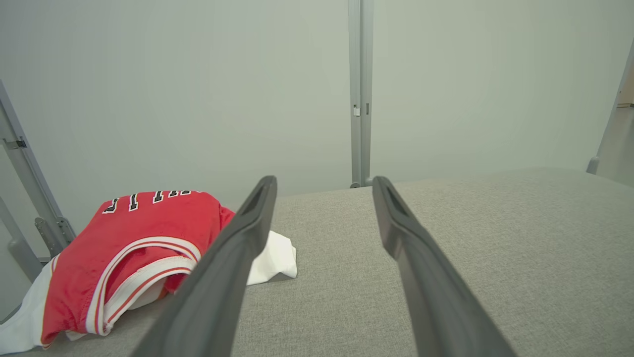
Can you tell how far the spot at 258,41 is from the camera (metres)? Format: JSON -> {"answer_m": 0.664}
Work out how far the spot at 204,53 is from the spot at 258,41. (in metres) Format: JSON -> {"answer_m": 0.153}
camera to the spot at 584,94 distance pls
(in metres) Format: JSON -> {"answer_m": 0.840}
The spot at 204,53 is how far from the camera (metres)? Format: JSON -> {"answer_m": 0.658}
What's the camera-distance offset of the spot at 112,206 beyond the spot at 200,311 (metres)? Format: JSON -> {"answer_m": 0.268}
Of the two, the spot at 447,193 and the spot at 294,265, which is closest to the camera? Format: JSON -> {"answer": "spot at 294,265"}
